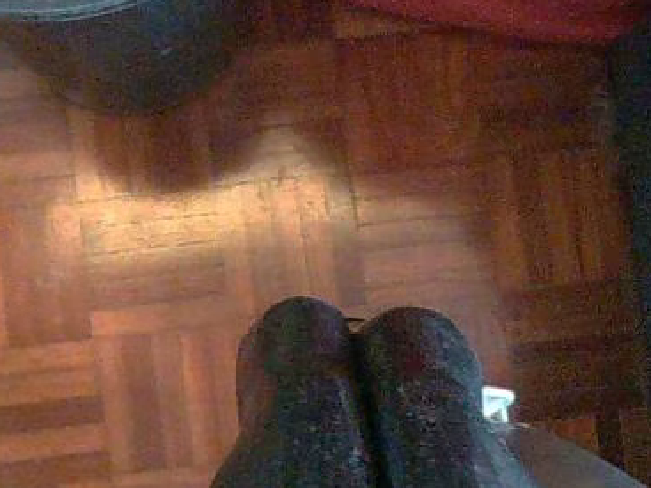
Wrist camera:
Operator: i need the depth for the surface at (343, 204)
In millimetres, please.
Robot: Roughly 651 mm.
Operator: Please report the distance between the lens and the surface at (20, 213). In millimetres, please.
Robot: The depth is 623 mm.
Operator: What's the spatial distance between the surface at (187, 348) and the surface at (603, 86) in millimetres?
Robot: ~451 mm
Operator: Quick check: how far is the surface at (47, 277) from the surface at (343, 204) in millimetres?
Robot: approx 269 mm
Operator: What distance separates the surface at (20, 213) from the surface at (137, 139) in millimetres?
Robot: Looks like 121 mm.
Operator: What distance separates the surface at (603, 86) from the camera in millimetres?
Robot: About 684 mm from the camera.
